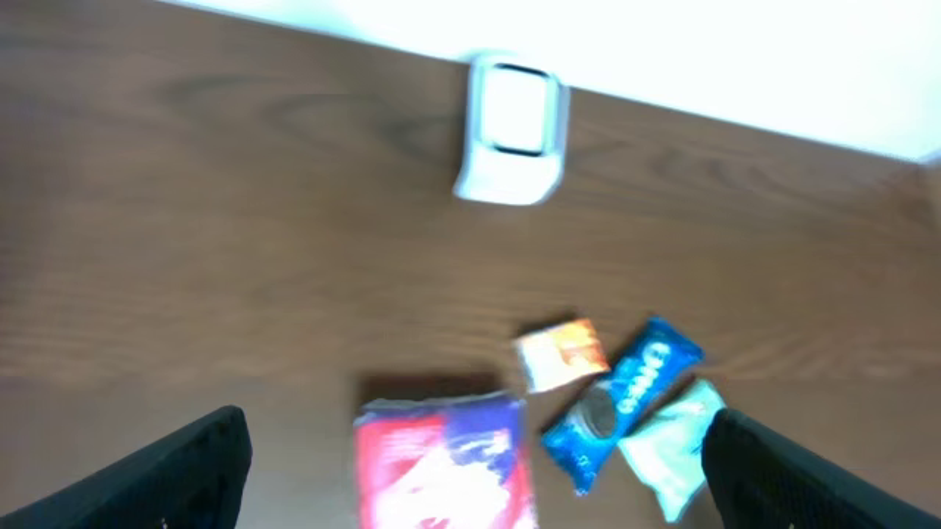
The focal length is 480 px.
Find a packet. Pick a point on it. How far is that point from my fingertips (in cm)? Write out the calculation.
Where the fingertips would meet: pixel (469, 434), depth ≈ 9.5 cm
Packet: pixel (580, 440), depth ≈ 43.1 cm
Ahead = object depth - fingertip depth = 43.1 - 9.5 = 33.6 cm
Right of the fingertips ≈ 9.7 cm
Down from the fingertips ≈ 12.4 cm
Straight-line distance = sqrt(ahead^2 + right^2 + down^2) = sqrt(33.6^2 + 9.7^2 + 12.4^2) = 37.1 cm
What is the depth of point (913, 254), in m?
0.72
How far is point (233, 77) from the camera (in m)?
0.45
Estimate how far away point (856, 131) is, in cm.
69.0
